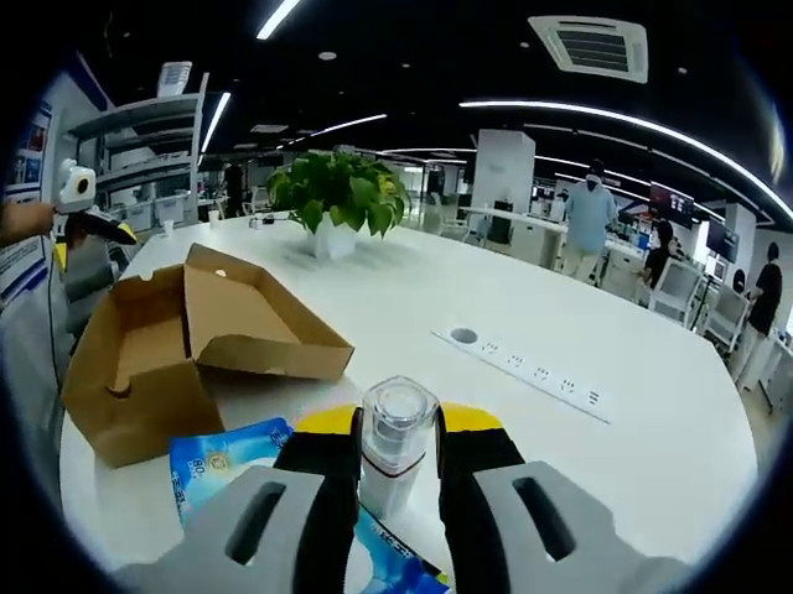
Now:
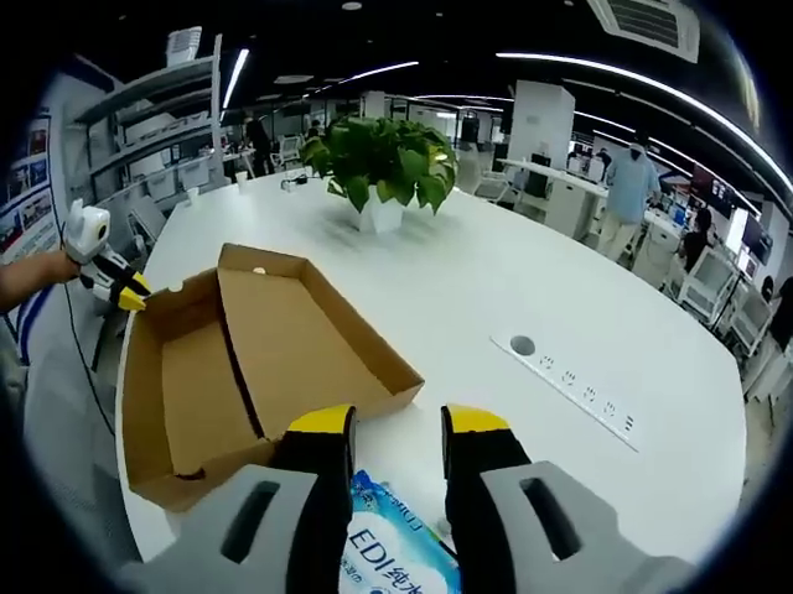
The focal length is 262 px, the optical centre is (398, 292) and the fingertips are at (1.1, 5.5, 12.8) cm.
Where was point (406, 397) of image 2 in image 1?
[336, 362]
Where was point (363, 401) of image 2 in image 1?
[297, 368]
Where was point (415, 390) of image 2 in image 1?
[346, 356]
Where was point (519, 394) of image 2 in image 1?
[460, 372]
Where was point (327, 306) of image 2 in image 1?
[277, 302]
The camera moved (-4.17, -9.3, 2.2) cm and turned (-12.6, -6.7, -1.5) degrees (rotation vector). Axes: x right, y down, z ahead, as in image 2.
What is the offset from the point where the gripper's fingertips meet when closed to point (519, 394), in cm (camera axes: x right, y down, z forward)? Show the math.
In image 1: (460, 372)
Lens distortion: too large to triangulate
Depth by eye ≈ 28.3 cm
Right of the camera ≈ 15.1 cm
Down from the camera ≈ 12.7 cm
From the fingertips = (right, down, depth) - fingertips = (15.1, 12.7, 28.3) - (1.1, 5.5, 12.8) = (14.0, 7.2, 15.5) cm
Would the fingertips close on that exact spot? no
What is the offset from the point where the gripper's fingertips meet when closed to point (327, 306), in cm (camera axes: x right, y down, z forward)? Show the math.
In image 1: (277, 302)
Lens distortion: small
With the camera's turn undone = (277, 302) rotated by (12.6, 6.7, 1.5) degrees = (311, 242)
Parallax in y = 242 - 306 = -64 px
Pixels from centre = 242 - 292 = -50 px
Depth = (focal length · move down - pixels from centre · move ahead) / parallax = (262 · (-9.3) - (-50) · 2.2) / (-64) = (-2436.6 - (-110)) / (-64) = -2326.6 / (-64) = 36.4 cm
Right of the camera = (x - centre x) · depth / focal length = (327 - 398) · 36.4 / 262 = -9.9 cm
Down from the camera = (y - centre y) · depth / focal length = (306 - 292) · 36.4 / 262 = 1.9 cm
From the fingertips = (right, down, depth) - fingertips = (-9.9, 1.9, 36.4) - (1.1, 5.5, 12.8) = (-11.0, -3.6, 23.6) cm
Would the fingertips close on that exact spot? no
